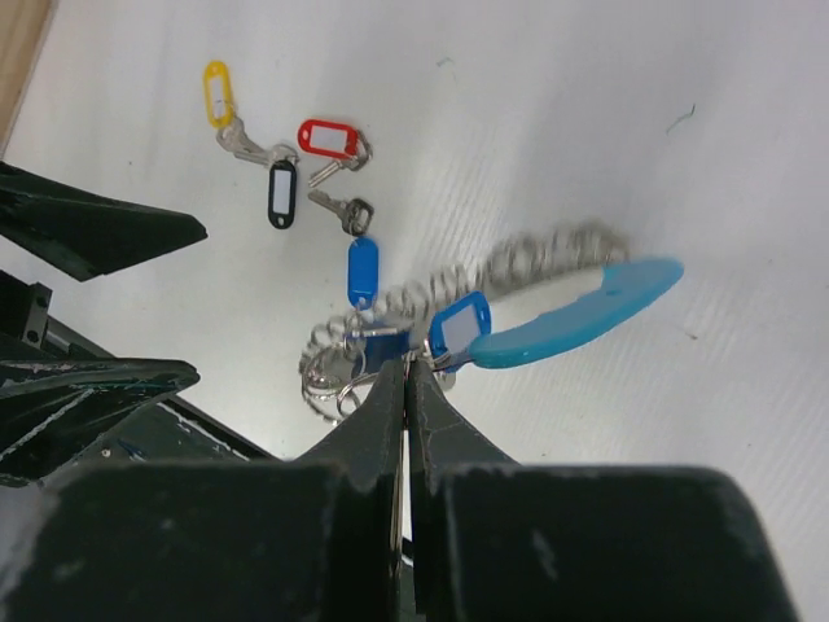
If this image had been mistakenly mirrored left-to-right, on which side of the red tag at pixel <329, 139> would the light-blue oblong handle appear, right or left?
left
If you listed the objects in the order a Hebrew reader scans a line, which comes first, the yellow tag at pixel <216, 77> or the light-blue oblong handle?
the light-blue oblong handle
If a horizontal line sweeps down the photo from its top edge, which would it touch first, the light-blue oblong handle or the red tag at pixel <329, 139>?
the red tag
